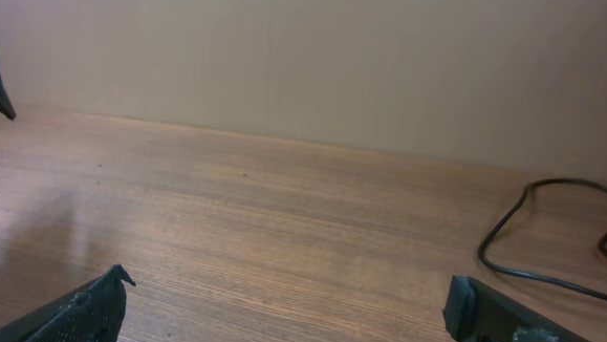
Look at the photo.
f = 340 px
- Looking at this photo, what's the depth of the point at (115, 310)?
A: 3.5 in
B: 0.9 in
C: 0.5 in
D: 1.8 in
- A
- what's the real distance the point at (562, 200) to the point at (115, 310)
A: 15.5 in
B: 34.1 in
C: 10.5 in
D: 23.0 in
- D
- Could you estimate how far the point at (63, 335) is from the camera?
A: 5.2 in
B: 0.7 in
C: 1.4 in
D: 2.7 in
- D
